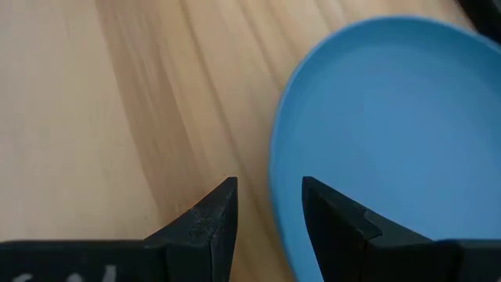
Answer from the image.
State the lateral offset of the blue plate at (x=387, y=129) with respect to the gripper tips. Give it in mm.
71 millimetres right.

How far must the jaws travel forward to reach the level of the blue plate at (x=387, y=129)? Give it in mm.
47 millimetres.

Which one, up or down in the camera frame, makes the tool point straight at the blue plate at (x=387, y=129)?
Up.

